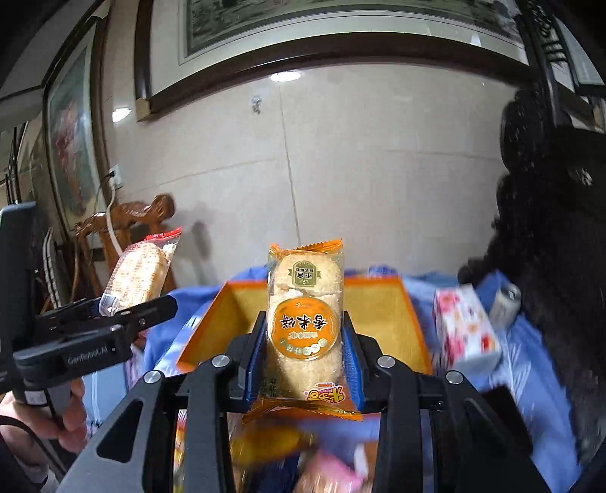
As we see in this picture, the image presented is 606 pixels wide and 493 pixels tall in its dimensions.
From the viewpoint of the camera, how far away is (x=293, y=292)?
11.5 cm

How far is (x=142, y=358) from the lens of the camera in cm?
62.6

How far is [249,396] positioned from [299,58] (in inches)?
20.90

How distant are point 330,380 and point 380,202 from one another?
0.447 m

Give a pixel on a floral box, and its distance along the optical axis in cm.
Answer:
(462, 330), 29.7 cm

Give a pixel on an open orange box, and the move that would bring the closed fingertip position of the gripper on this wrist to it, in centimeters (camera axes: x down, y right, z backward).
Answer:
(379, 300), offset (4.3, 14.1, -29.5)

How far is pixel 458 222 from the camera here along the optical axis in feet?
1.461

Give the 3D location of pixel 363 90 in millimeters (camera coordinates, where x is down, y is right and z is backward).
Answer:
(-336, 118, -369)

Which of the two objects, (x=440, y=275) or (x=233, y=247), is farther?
(x=233, y=247)

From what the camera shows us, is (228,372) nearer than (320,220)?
Yes

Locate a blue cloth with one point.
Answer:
[530, 360]

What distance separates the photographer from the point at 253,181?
518 millimetres

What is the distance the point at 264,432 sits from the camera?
0.736 feet

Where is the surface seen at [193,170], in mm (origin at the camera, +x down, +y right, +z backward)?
(-232, -293, -537)

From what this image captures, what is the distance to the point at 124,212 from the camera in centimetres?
49.8

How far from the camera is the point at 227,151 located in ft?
1.625

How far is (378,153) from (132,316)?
0.477 metres

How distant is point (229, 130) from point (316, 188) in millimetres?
250

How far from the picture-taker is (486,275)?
388mm

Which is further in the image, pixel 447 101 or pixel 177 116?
pixel 177 116
